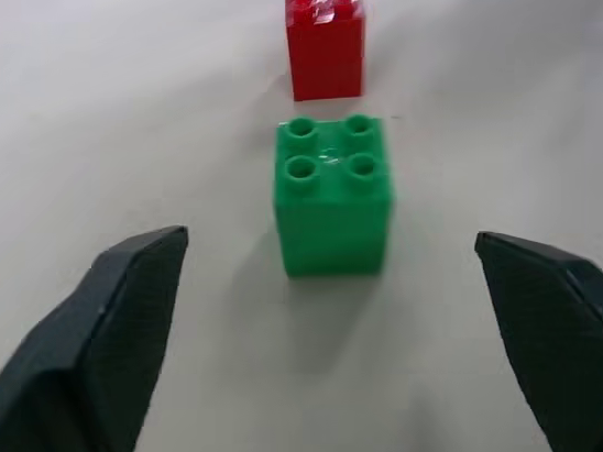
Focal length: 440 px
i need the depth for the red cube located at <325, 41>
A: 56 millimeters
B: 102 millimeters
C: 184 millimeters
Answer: C
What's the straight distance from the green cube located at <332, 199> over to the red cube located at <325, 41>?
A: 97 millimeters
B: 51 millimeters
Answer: A
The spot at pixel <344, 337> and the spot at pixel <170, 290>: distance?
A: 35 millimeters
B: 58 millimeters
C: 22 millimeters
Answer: B
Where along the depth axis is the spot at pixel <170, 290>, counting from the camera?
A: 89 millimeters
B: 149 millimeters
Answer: A
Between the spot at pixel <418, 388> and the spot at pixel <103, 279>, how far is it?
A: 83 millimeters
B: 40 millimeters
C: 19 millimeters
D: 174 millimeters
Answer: A
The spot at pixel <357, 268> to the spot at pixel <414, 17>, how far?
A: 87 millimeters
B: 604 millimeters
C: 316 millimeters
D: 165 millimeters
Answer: D
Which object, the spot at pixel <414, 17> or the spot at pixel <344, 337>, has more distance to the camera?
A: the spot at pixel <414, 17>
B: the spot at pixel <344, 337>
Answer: A
